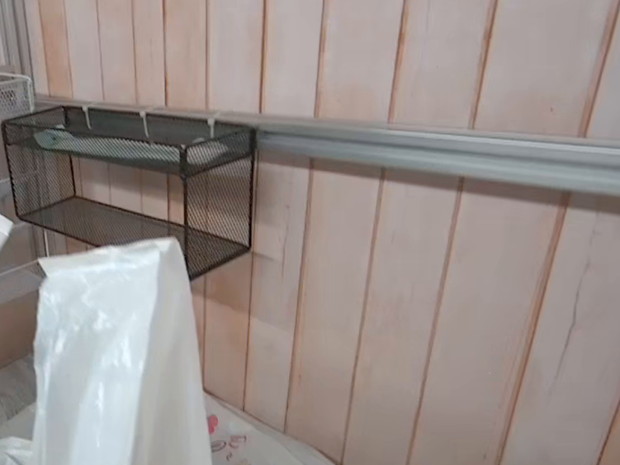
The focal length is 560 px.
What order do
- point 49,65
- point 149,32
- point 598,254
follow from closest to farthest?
point 598,254, point 149,32, point 49,65

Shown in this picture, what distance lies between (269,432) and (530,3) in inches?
18.81

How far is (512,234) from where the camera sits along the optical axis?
0.581m

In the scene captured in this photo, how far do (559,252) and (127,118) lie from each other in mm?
469

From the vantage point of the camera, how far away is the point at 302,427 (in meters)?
0.737

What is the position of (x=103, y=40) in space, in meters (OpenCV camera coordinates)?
(-0.279, -0.252, 0.742)

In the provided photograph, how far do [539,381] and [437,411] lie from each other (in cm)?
9.9

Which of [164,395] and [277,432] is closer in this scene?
[164,395]

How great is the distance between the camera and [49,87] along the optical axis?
0.821 m

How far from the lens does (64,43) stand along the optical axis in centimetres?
78.0

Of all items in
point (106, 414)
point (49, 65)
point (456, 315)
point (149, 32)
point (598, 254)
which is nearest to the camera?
point (106, 414)

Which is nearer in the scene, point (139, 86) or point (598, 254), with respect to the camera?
point (598, 254)

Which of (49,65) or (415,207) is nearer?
(415,207)

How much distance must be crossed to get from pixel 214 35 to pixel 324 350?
366 millimetres

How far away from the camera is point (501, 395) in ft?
2.037

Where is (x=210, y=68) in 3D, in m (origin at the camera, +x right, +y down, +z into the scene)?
(-0.119, -0.182, 0.675)

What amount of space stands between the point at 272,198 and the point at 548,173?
265mm

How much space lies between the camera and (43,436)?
6.37 inches

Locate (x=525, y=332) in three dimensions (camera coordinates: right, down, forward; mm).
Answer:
(179, 88, 599)

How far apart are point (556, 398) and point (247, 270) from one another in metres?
0.326

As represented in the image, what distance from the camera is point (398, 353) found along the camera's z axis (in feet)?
2.147

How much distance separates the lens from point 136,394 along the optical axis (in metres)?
0.158

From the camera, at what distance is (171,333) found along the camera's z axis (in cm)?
17.1
